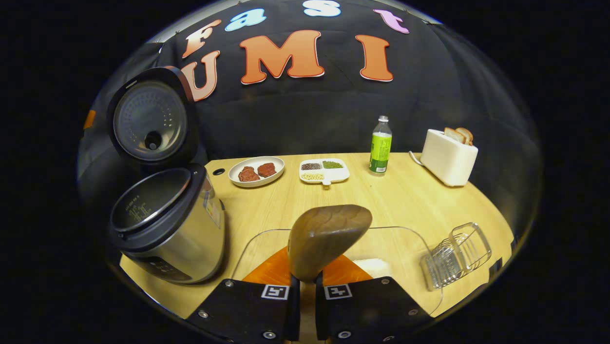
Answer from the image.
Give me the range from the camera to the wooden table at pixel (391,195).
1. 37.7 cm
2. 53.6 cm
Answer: 1
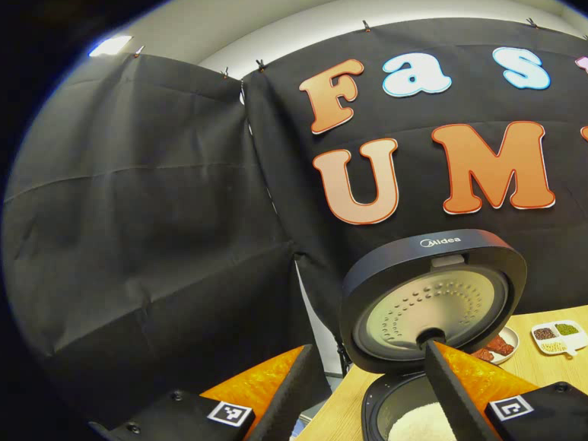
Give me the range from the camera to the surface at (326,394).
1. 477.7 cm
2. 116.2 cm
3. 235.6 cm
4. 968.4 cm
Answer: 2
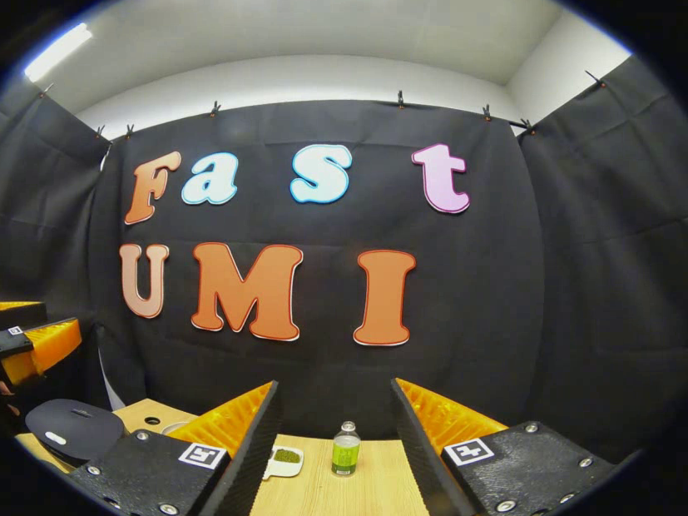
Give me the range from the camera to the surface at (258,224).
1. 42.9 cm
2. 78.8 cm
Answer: 2
